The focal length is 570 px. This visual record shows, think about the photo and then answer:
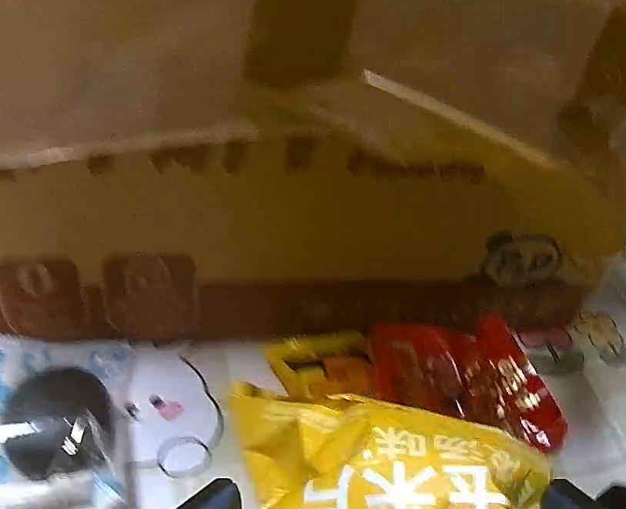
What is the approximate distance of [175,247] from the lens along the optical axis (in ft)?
0.650

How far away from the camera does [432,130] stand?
17.3cm

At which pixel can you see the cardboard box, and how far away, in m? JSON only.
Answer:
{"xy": [285, 100], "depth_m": 0.164}

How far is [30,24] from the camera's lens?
13.5 cm

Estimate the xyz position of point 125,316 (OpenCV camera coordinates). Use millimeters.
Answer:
(-75, 23, 219)

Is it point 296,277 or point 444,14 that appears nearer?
point 444,14

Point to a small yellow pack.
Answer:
(316, 363)

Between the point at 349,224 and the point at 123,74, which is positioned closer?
the point at 123,74

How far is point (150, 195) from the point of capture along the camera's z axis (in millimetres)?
183

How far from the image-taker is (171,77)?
15.9 cm

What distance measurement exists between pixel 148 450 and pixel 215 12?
15.4 cm

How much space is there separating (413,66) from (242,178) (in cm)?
6.3

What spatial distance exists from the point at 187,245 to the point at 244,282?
2.9cm

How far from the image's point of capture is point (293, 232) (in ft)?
0.651

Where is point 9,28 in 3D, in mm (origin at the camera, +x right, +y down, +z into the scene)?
(-85, -65, 134)

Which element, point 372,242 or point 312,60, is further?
point 372,242

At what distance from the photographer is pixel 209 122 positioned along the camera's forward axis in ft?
0.552

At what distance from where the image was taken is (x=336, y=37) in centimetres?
15.1

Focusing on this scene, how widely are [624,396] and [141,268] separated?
0.743ft
